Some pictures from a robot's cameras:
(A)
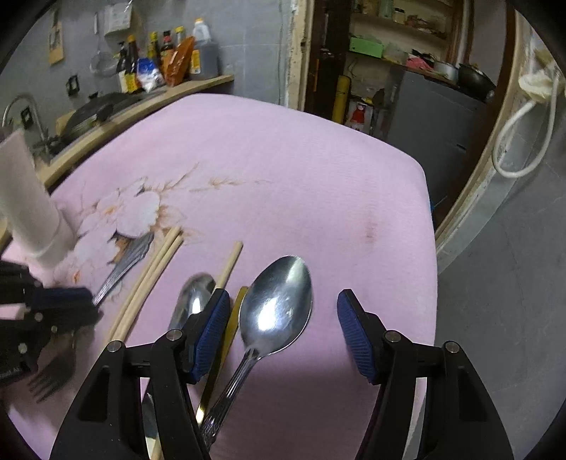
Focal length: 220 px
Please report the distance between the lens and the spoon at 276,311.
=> Along the camera's viewing axis, the spoon at 276,311 is 4.1 inches out.
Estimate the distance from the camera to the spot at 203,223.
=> The spot at 203,223 sits 6.4 inches from the camera.
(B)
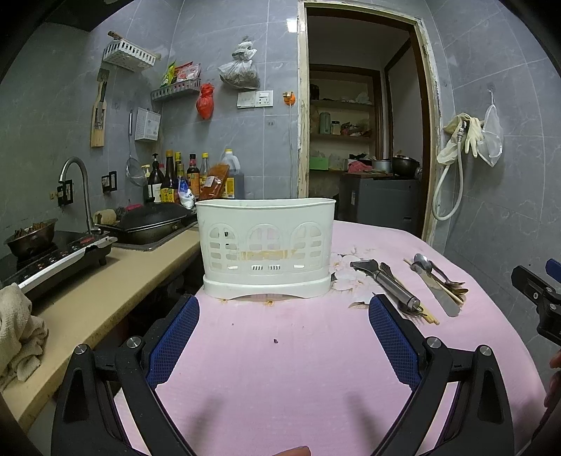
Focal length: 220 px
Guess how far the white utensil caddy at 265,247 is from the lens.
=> The z-distance from the camera to the white utensil caddy at 265,247 is 10.4 inches.
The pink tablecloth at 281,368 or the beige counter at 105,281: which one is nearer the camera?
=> Looking at the pink tablecloth at 281,368 and the beige counter at 105,281, what sits nearer the lens is the pink tablecloth.
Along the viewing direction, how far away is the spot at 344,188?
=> From the lens, the spot at 344,188 is about 64.4 inches away.
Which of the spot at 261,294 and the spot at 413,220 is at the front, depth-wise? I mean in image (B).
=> The nearer to the camera, of the spot at 261,294 and the spot at 413,220, is the spot at 261,294.
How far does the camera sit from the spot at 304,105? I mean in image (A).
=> Measured from the camera, the spot at 304,105 is 26.5 inches away.
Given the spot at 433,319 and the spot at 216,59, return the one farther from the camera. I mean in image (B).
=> Of the spot at 433,319 and the spot at 216,59, the camera is farther from the spot at 216,59.
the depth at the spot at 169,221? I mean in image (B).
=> As far as I can tell, the spot at 169,221 is 22.2 inches from the camera.
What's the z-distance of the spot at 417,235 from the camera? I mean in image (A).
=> Seen from the camera, the spot at 417,235 lies at a depth of 6.4 inches.
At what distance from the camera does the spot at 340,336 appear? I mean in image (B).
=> Measured from the camera, the spot at 340,336 is 8.3 inches away.
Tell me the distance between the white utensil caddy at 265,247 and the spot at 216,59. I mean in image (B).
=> The straight-line distance between the white utensil caddy at 265,247 and the spot at 216,59 is 44.4 inches.
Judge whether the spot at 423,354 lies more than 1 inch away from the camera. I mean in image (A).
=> Yes
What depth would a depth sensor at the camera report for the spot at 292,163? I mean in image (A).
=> The camera sees the spot at 292,163 at a depth of 8.4 inches.
